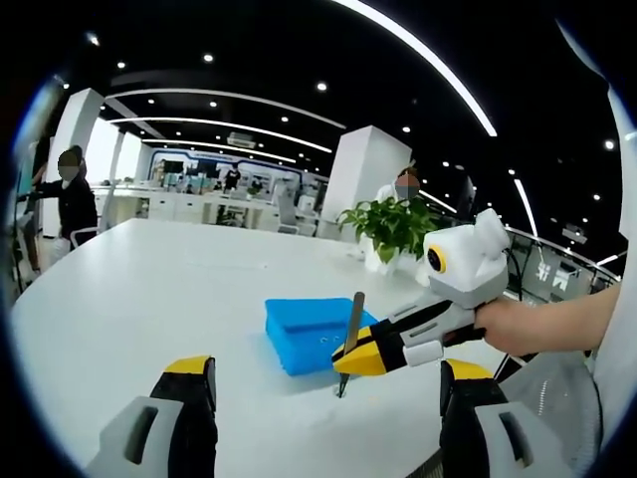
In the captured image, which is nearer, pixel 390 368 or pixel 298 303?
pixel 390 368

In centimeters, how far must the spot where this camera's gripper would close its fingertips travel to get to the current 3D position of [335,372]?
18.5

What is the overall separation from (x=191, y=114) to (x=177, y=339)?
509.6cm

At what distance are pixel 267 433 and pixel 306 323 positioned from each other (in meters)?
0.220

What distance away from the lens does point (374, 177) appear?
10.060ft

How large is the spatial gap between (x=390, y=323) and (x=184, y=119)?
17.843ft

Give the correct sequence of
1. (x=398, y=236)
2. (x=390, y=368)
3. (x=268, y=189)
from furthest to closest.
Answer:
(x=268, y=189) → (x=398, y=236) → (x=390, y=368)

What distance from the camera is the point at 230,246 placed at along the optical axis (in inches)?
28.19

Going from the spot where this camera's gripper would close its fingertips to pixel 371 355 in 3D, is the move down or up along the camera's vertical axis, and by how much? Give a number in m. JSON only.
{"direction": "down", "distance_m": 0.024}

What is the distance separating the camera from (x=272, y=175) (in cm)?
468.6

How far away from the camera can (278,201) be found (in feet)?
8.765

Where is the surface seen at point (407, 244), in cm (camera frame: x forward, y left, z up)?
(74.3, -28.8, 5.6)

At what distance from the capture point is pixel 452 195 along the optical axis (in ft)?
13.828

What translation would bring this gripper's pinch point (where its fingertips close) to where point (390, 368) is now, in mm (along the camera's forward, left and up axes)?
(45, -50, -37)

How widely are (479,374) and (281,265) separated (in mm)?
633

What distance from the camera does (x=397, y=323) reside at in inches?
7.78

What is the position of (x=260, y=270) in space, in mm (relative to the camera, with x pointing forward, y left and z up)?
(574, 198, -31)

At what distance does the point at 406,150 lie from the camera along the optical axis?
10.285ft

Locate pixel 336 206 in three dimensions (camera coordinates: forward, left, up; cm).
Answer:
(337.5, -11.3, 87.0)

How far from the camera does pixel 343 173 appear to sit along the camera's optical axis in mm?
3301

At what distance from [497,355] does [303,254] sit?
765 mm

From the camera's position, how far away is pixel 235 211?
4149 mm

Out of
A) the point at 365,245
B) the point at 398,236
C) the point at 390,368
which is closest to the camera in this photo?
the point at 390,368

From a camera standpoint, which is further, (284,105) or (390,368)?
(284,105)

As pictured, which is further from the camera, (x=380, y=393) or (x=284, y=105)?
(x=284, y=105)

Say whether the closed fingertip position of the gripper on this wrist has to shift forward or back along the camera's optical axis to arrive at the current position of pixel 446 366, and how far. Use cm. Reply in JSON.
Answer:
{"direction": "back", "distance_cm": 2.5}

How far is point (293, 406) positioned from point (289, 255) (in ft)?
2.063
